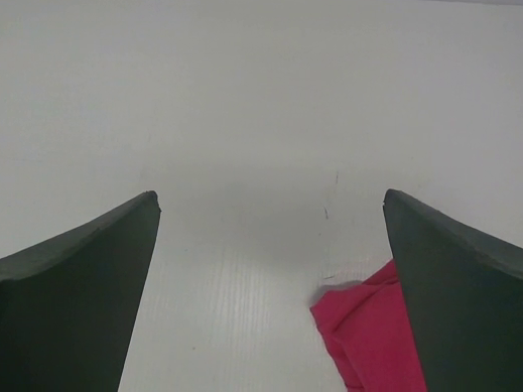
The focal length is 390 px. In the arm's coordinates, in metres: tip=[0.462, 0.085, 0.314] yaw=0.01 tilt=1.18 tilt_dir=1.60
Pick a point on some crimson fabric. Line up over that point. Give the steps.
Crimson fabric: pixel (361, 320)
Where the gripper would land: (286, 251)
Offset right in the picture ≈ 0.071 m
Offset up in the picture ≈ -0.067 m
Picture right, in the arm's axes = (cos(yaw), sin(yaw)) = (cos(0.01), sin(0.01)) = (1.000, 0.010)
Picture up, in the arm's axes = (-sin(yaw), cos(yaw)) = (-0.010, 1.000)
Move = offset right · picture right + offset up · picture up = 0.071 · (1.000, 0.010) + (-0.067) · (-0.010, 1.000) = (0.072, -0.066) m
Goal = tip + move = (0.462, 0.085) + (0.072, -0.066) = (0.534, 0.019) m
Distance to move = √(0.072² + (-0.066)²) = 0.098 m
Lined up to begin with (within 0.02 m)? 0.098 ≥ 0.02, so no
